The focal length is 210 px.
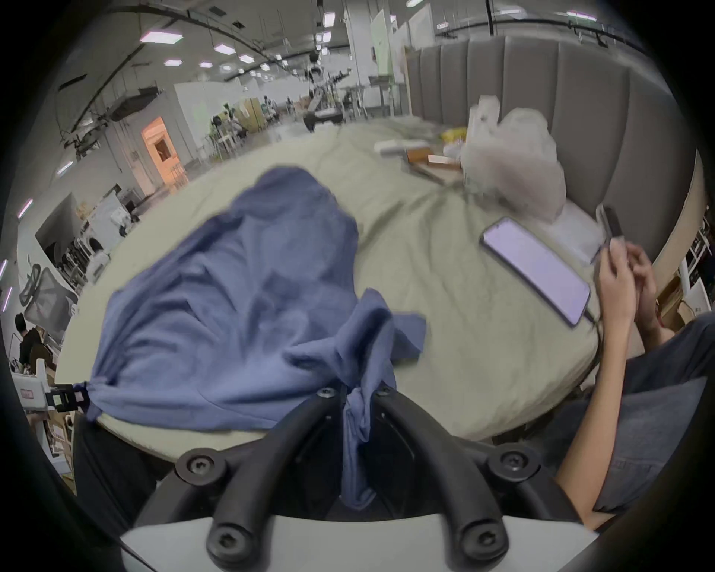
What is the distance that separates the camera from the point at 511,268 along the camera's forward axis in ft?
0.690

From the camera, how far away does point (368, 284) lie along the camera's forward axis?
22.4cm

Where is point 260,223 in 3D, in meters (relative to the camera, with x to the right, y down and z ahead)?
(-0.157, -0.101, 0.310)

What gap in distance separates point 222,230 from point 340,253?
23.7 centimetres

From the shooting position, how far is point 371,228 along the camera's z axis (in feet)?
0.908

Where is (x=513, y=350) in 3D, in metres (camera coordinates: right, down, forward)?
(0.146, 0.060, 0.159)

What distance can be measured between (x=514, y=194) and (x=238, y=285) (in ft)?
1.335

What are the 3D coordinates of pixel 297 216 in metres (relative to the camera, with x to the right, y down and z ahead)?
(-0.093, -0.107, 0.305)

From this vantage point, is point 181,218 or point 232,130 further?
point 232,130

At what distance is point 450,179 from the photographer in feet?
1.118

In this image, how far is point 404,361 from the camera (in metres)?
0.170

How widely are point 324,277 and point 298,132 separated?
476.0 centimetres

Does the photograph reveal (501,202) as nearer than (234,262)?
No

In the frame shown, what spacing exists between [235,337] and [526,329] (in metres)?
0.295

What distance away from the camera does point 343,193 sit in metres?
0.348

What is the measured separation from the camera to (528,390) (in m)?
0.133

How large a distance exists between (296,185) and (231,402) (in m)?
0.364

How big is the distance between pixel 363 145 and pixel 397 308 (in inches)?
20.87

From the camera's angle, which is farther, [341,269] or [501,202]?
[501,202]

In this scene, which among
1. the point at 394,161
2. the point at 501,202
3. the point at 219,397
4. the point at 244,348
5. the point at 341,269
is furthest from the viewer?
the point at 394,161

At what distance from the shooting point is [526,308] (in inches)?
7.07

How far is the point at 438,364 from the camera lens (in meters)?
0.166

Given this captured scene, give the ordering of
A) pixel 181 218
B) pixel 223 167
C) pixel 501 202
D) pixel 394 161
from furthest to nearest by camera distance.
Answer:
pixel 223 167, pixel 181 218, pixel 394 161, pixel 501 202
